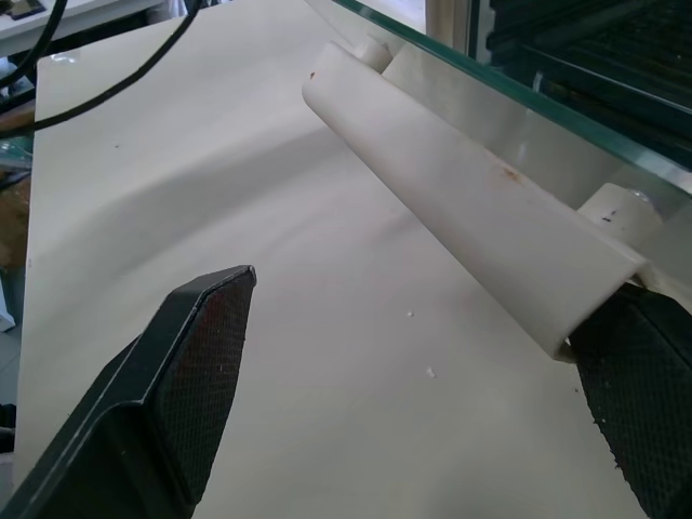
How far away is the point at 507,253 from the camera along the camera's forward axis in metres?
0.084

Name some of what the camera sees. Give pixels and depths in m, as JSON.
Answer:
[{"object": "handle", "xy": [465, 211], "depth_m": 0.093}]

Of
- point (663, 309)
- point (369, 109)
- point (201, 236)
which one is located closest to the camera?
point (663, 309)

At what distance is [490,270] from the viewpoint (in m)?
0.088

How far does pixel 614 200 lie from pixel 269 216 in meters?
0.236

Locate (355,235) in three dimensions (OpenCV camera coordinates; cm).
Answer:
(0.9, -1.6, 27.3)

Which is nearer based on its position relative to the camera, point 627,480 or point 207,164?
point 627,480

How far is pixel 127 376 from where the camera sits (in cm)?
6.1

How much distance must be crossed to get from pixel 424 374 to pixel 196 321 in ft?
0.489

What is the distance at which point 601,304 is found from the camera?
0.243ft

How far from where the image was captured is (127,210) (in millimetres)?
337

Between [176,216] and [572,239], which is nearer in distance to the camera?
[572,239]

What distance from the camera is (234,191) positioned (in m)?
0.326

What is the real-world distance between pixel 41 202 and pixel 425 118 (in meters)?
0.382

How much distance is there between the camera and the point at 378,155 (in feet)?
0.410

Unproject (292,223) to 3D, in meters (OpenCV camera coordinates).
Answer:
(-0.033, -0.025, 0.290)

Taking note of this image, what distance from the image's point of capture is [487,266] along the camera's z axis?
3.50 inches

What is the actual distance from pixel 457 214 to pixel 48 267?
32.0cm
